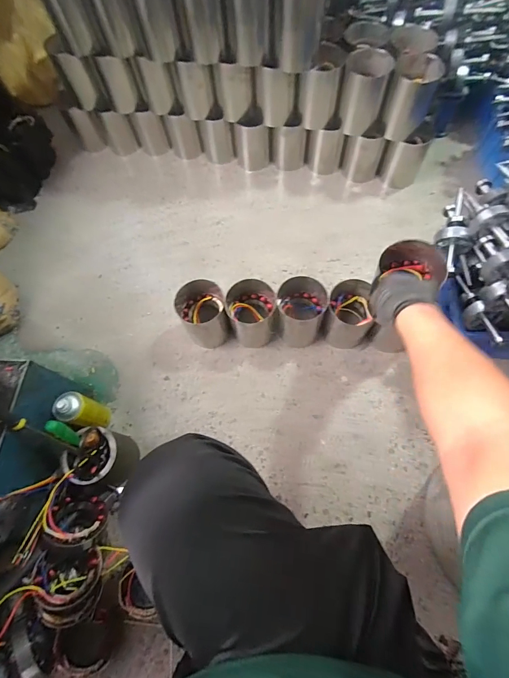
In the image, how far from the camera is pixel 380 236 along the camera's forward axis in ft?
3.425

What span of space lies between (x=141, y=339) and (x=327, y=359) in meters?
0.511

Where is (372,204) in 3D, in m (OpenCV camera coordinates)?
(0.392, -0.446, 1.145)

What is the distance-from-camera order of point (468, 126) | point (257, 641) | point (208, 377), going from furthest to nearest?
point (468, 126)
point (208, 377)
point (257, 641)

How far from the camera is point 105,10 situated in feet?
2.857

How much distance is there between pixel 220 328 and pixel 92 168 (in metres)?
0.812

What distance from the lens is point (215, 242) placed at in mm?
1068

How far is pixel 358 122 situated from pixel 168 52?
0.554m

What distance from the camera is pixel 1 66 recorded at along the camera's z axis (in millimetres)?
1246

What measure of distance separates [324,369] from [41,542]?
2.344 feet

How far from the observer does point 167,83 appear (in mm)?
1001

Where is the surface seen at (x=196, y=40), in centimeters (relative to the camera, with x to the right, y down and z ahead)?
(-15.1, -77.0, 89.2)

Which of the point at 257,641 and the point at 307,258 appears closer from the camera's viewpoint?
the point at 257,641

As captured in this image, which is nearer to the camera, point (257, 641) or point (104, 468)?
point (257, 641)

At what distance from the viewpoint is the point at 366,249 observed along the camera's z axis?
1025 millimetres

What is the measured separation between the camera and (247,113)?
1042 millimetres

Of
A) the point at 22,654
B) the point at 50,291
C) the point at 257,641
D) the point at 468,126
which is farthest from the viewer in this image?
the point at 468,126

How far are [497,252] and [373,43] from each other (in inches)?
28.10

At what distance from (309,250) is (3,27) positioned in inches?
50.91

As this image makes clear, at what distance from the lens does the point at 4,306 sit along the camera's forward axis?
3.124 feet

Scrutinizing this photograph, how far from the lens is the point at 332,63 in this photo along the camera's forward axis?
0.902m

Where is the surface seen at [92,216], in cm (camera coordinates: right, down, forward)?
(-53.3, -40.3, 113.9)

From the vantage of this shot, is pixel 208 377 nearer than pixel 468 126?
Yes
